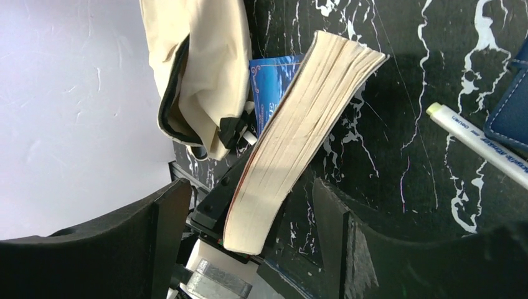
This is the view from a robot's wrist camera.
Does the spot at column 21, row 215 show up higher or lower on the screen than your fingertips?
lower

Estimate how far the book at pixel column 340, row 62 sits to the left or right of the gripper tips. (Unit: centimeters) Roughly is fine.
right 5

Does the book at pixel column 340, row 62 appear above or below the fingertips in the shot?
above

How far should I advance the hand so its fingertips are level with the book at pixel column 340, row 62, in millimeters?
51

